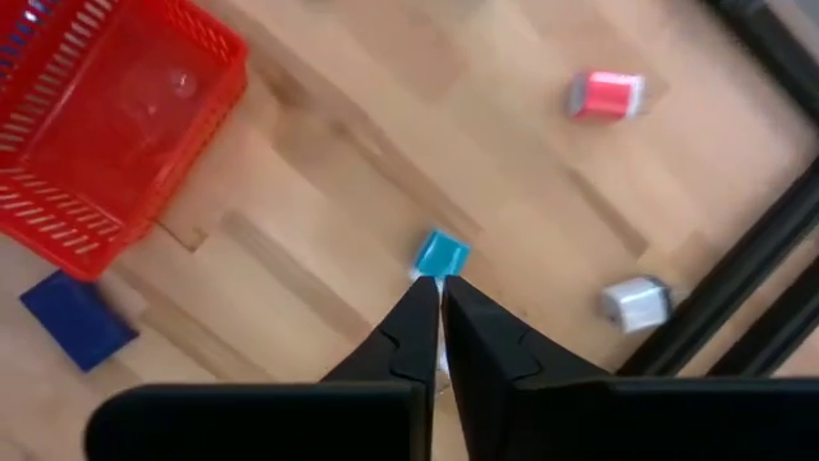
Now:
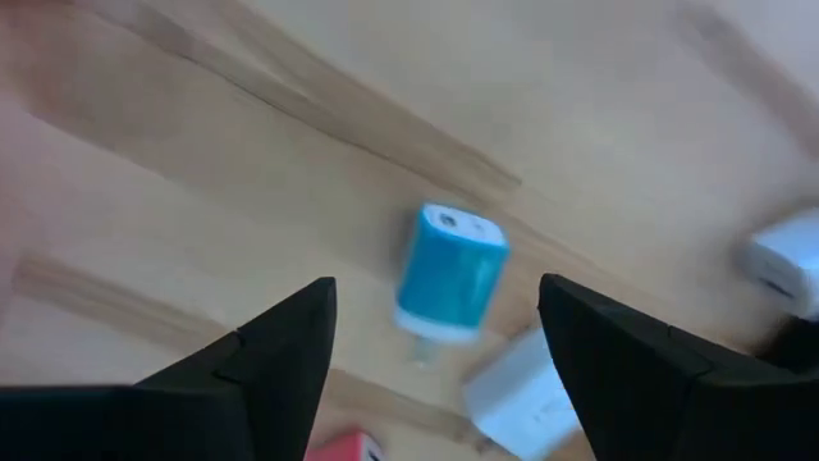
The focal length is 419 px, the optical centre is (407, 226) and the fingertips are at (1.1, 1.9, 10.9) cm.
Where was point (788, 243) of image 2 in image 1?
[617, 293]
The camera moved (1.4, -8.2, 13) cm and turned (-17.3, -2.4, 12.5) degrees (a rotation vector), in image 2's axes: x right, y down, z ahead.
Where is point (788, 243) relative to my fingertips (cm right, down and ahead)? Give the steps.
Match in image 1: (617, 293)
Lens distortion: small
Corrected for the turn = (617, 293) rotated by (17.3, 2.4, -12.5) degrees = (638, 115)
Shift in x = 638 - 788 = -150 px
Pixels from centre = 638 - 407 = 231 px
Depth = (focal length * move right - pixels from centre * move ahead) / shift = (419 * 1.4 - 231 * 13) / (-150) = (586.6 - 3003) / (-150) = -2416.4 / (-150) = 16.1 cm
Right of the camera ~ 14.9 cm
Down from the camera ~ 0.7 cm
Offset = (right, down, depth) - fingertips = (14.9, 0.7, 16.1) - (1.1, 1.9, 10.9) = (13.8, -1.2, 5.2) cm
Between the fingers? no
